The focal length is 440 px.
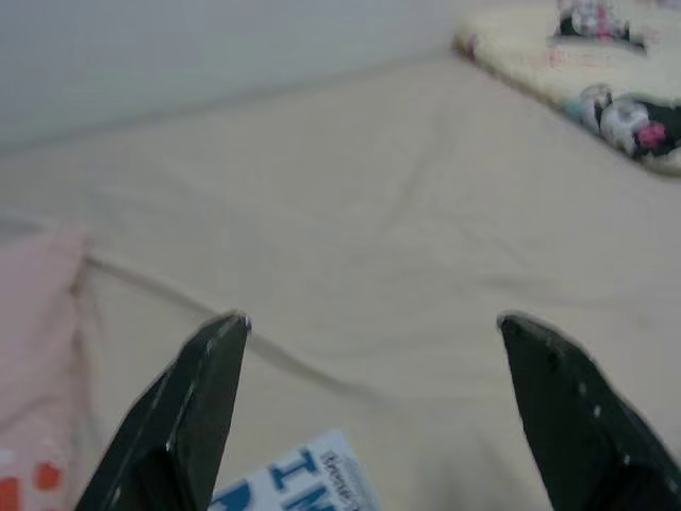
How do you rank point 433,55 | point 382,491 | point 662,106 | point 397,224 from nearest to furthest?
point 382,491 < point 397,224 < point 662,106 < point 433,55

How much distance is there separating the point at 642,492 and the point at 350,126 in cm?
82.1

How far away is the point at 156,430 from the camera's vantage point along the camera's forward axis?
68 mm

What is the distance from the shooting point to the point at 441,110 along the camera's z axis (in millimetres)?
875

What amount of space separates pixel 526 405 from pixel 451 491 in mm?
350

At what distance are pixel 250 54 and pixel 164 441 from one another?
3.057ft

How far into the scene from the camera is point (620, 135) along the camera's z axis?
75.1 centimetres

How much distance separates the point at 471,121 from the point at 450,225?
0.311 m

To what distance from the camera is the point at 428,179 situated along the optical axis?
72.3 centimetres

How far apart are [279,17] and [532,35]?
1.897 ft

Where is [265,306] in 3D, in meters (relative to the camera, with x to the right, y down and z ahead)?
(-0.097, 0.062, 0.542)

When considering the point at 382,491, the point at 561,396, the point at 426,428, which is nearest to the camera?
the point at 561,396

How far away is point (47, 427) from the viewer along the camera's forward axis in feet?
1.322

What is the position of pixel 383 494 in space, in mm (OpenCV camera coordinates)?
(35, 209, 382)

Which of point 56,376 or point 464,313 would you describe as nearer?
point 56,376

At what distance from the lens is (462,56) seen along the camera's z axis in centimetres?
104.2

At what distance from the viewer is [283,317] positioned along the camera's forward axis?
0.530 metres

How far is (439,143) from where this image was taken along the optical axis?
0.799 m

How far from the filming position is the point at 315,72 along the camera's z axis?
0.954 metres

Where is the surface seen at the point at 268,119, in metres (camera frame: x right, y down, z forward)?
(-0.147, -0.268, 0.854)

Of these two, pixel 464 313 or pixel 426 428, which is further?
pixel 464 313

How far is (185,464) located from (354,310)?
467 millimetres

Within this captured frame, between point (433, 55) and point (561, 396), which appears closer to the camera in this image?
point (561, 396)
